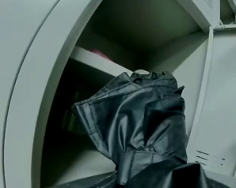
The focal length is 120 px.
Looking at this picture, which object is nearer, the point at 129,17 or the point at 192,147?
the point at 192,147

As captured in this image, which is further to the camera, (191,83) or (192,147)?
(191,83)

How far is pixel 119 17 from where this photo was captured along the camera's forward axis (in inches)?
15.58

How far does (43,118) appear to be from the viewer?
0.409ft

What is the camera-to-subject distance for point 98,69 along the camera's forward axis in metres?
0.19

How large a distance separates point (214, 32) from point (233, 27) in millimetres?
51

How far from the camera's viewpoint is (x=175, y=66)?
339 millimetres

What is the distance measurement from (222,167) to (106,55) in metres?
0.58

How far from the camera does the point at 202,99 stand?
0.21 meters

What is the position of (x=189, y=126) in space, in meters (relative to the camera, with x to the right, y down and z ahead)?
(0.154, 0.069, 0.224)

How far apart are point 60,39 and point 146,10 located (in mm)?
306

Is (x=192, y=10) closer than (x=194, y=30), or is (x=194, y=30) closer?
(x=192, y=10)

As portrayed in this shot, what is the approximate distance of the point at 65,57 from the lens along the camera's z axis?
13.5 cm

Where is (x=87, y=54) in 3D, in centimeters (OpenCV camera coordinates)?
(-4.6, -5.8, 18.3)

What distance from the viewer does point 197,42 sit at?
0.918 ft

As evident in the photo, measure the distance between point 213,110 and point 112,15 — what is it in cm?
42.8

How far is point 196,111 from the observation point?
20.9cm
